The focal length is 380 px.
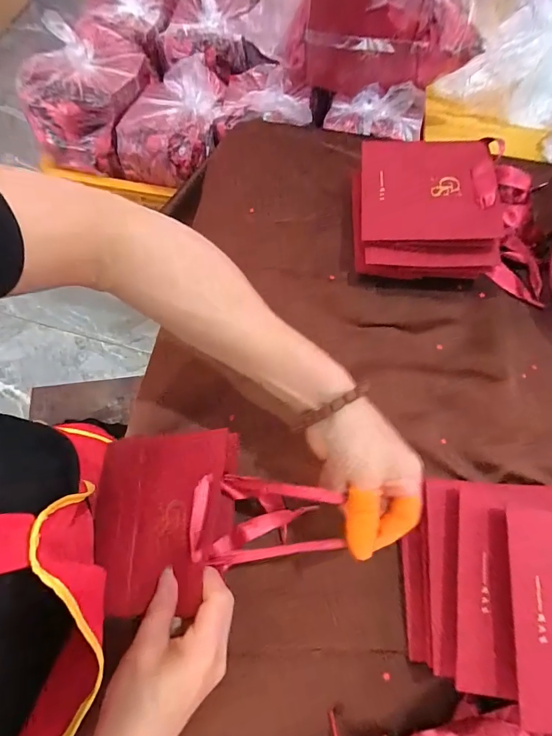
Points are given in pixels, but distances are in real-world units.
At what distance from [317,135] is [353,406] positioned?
43.4cm

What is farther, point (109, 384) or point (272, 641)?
point (109, 384)

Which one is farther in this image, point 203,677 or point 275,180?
point 275,180

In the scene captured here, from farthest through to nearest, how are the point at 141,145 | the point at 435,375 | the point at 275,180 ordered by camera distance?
1. the point at 141,145
2. the point at 275,180
3. the point at 435,375

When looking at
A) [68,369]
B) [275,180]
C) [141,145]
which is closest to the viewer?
[275,180]

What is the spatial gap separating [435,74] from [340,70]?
13.9cm

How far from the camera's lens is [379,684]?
0.978ft

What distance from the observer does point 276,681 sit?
0.30 m

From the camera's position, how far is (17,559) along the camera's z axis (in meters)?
0.18

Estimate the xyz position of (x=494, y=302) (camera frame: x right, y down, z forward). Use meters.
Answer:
(0.242, -0.072, 0.421)

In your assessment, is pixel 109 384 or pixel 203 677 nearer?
pixel 203 677

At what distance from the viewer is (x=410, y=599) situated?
0.31m

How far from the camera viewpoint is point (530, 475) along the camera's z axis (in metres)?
0.36

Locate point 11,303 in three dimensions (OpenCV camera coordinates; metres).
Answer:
(-0.702, -0.171, 1.025)

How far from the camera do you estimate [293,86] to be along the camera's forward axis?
0.62m

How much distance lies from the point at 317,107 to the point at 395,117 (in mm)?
157

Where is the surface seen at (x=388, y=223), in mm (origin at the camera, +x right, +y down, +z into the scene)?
(119, -152, 406)

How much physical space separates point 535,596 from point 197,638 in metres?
0.24

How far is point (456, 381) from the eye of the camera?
392 mm

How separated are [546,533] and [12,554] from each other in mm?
360

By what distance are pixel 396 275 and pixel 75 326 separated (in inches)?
35.26

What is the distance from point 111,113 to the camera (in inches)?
23.85

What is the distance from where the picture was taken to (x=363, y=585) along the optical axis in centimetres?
32.4
